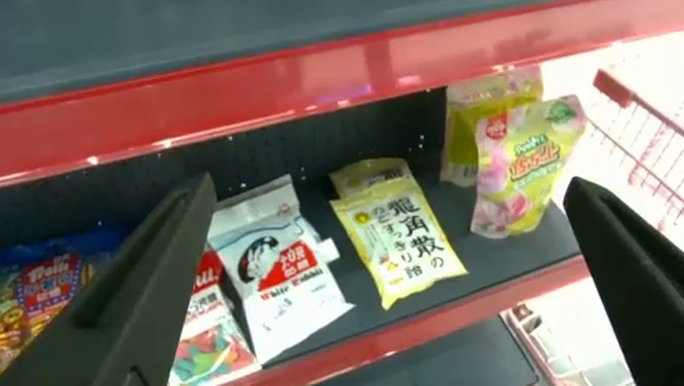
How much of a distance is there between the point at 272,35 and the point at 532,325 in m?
0.938

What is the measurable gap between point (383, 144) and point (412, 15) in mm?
479

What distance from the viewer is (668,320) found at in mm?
84

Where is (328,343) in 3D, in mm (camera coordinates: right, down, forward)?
(-18, 189, 561)

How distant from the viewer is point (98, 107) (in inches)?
9.64

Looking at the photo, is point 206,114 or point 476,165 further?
point 476,165

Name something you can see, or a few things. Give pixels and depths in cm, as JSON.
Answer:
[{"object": "green-pink bag", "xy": [524, 162], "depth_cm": 59.4}]

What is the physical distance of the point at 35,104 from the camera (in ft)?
0.780

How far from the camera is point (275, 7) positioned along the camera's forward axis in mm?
286

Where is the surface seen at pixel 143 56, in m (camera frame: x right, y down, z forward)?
(-0.109, -0.074, 0.253)

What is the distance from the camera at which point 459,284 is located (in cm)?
61.6

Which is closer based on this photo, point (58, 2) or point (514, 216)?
point (58, 2)

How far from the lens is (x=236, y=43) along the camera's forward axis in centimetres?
25.9

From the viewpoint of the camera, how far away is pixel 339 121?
0.691 m

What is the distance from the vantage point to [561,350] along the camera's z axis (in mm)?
962

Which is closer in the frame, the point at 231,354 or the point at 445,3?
the point at 445,3

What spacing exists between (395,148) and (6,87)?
1.947ft

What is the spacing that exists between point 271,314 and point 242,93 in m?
0.365
